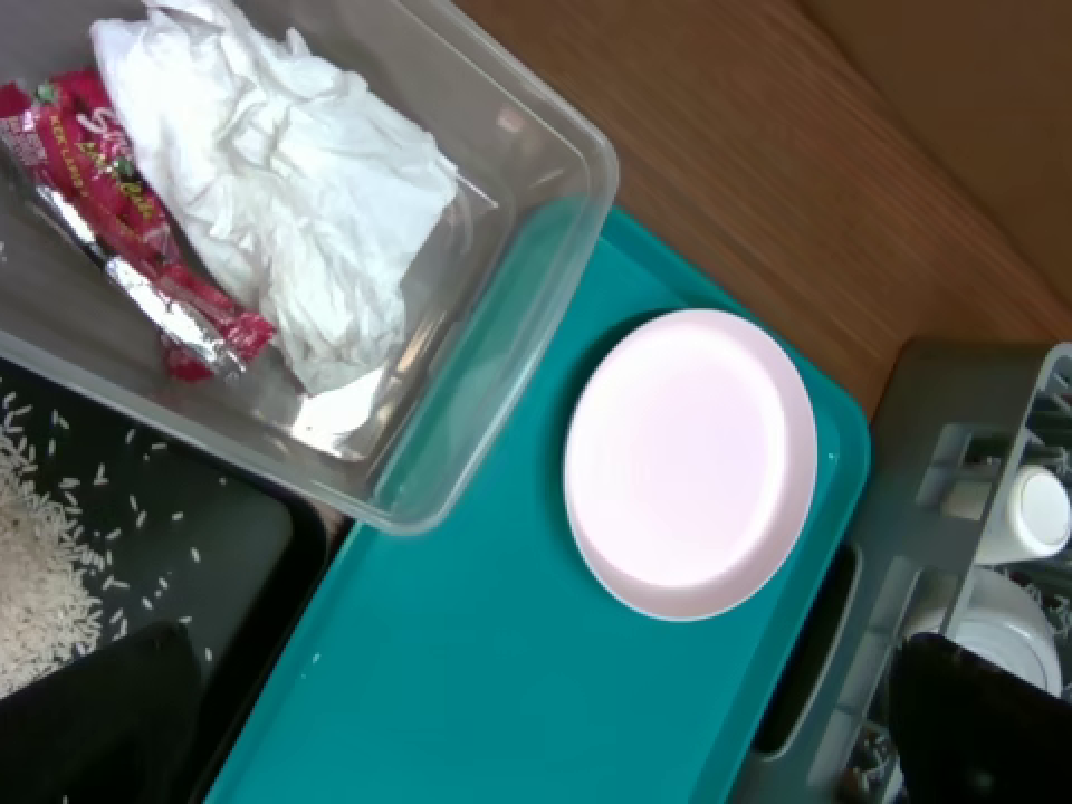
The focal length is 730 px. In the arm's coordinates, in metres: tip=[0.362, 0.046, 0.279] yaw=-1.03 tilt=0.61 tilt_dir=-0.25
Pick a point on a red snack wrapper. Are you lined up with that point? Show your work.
Red snack wrapper: pixel (61, 132)
Where the gripper would land if lowered vertically: (297, 465)
Error right in the picture ≈ -0.083 m
Error up in the picture ≈ 0.127 m
Picture right, in the arm's axes = (cos(yaw), sin(yaw)) = (cos(-1.03), sin(-1.03)) = (0.515, -0.857)
Picture up, in the arm's axes = (-sin(yaw), cos(yaw)) = (0.857, 0.515)
Move = error right × picture right + error up × picture up = -0.083 × (0.515, -0.857) + 0.127 × (0.857, 0.515) = (0.066, 0.137) m
New position = tip + move = (0.362, 0.046) + (0.066, 0.137) = (0.428, 0.183) m
Distance to move = √(0.066² + 0.137²) = 0.152 m
Lined up (within 0.02 m)? 0.152 ≥ 0.02, so no
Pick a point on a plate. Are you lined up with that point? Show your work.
Plate: pixel (691, 447)
Where the gripper would land if lowered vertically: (297, 465)
Error right in the picture ≈ 0.239 m
Error up in the picture ≈ -0.006 m, ignoring height (the point only appears above the landing spot because of the viewpoint)
Picture right, in the arm's axes = (cos(yaw), sin(yaw)) = (cos(-1.03), sin(-1.03)) = (0.515, -0.857)
Picture up, in the arm's axes = (-sin(yaw), cos(yaw)) = (0.857, 0.515)
Move = error right × picture right + error up × picture up = 0.239 × (0.515, -0.857) + (-0.006) × (0.857, 0.515) = (0.118, -0.208) m
New position = tip + move = (0.362, 0.046) + (0.118, -0.208) = (0.480, -0.162) m
Distance to move = √(0.118² + (-0.208)²) = 0.239 m
Lined up (within 0.02 m)? 0.239 ≥ 0.02, so no
